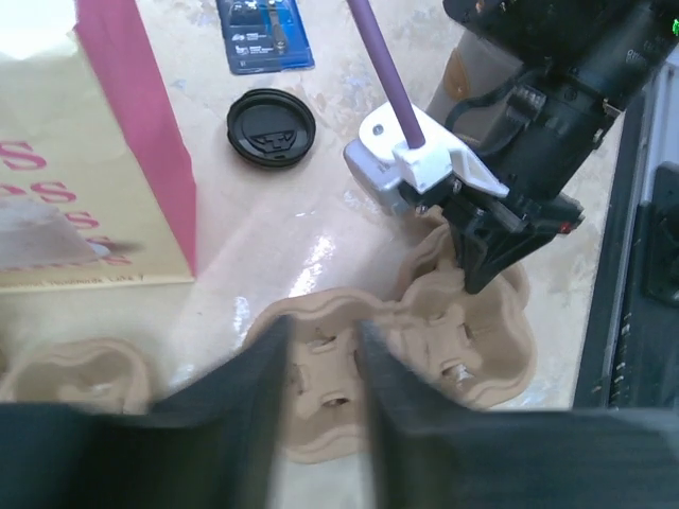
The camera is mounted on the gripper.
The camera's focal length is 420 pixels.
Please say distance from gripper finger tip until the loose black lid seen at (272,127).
13.7 in

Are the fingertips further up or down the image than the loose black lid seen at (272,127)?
down

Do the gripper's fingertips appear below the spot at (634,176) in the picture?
yes

